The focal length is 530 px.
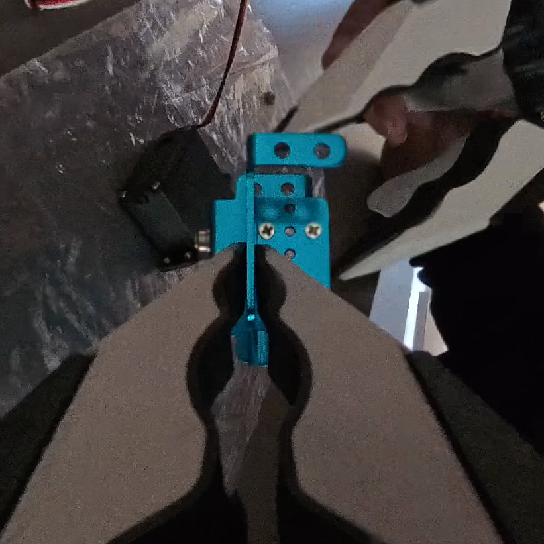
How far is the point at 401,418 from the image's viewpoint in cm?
8.1

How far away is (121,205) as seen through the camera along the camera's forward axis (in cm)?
19.2

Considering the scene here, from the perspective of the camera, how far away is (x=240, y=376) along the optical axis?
24.8cm

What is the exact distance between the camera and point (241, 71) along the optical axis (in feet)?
0.99

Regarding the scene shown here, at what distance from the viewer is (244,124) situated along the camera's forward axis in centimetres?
29.5

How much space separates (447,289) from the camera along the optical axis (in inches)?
18.30

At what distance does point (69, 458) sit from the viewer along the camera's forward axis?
0.240 feet
